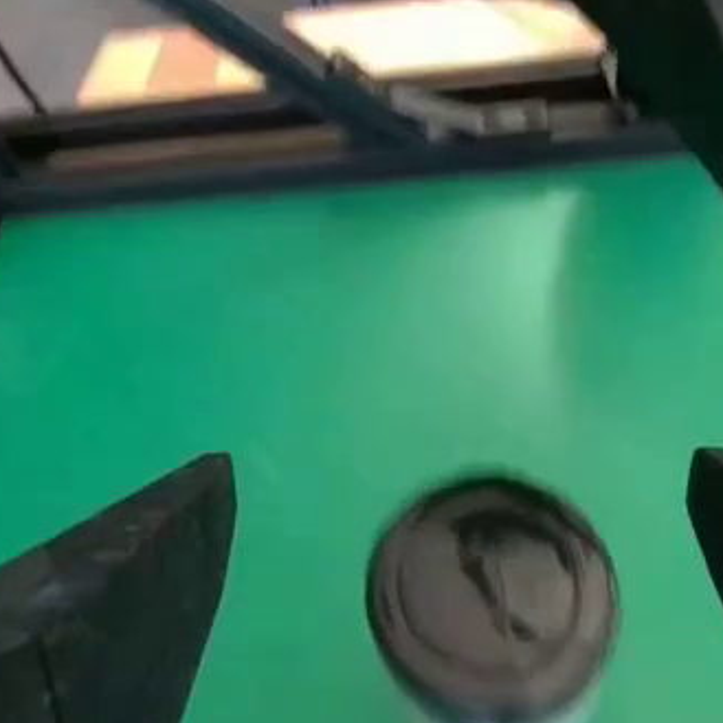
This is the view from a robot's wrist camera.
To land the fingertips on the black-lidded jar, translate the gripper 7 millimetres right, 20 millimetres down and 1 millimetre forward.
